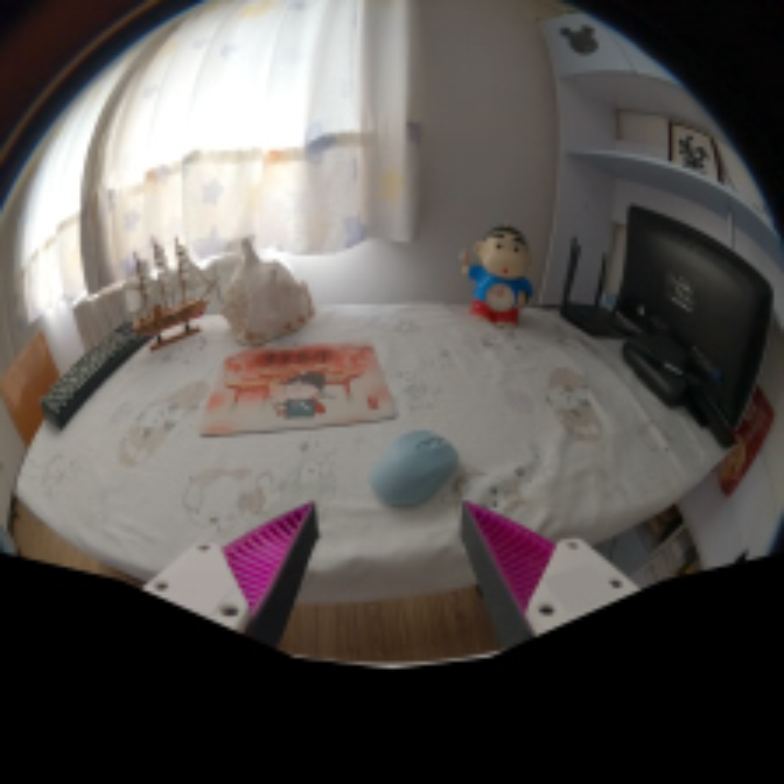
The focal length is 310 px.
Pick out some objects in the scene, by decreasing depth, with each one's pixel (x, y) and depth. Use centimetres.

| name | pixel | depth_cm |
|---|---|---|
| cartoon boy figurine | [502, 285] | 58.3 |
| white conch shell | [264, 302] | 49.3 |
| wooden sailing ship model | [162, 299] | 46.7 |
| red mouse pad | [327, 383] | 43.3 |
| cartoon boy figurine | [299, 393] | 41.1 |
| light blue computer mouse | [414, 463] | 27.8 |

